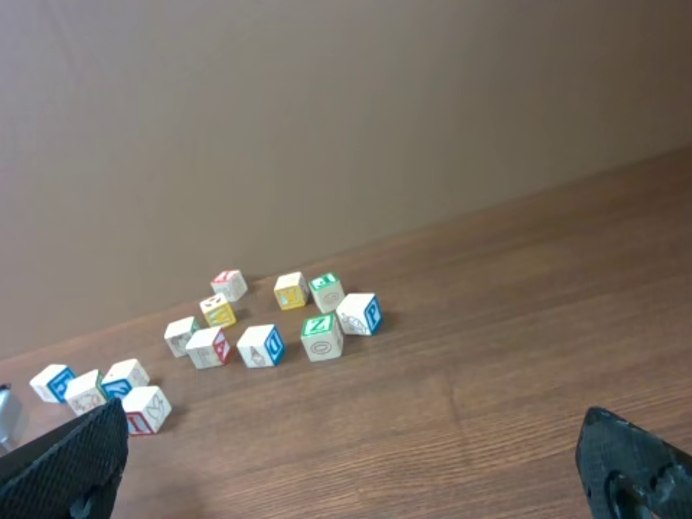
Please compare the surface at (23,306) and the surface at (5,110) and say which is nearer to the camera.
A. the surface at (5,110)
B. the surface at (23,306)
A
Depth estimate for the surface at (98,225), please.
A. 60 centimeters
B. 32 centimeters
A
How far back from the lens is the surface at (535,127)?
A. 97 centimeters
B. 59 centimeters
B
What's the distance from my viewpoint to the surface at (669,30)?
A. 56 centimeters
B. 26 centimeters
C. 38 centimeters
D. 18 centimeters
A
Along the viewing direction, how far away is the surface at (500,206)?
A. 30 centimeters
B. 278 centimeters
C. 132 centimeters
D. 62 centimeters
D
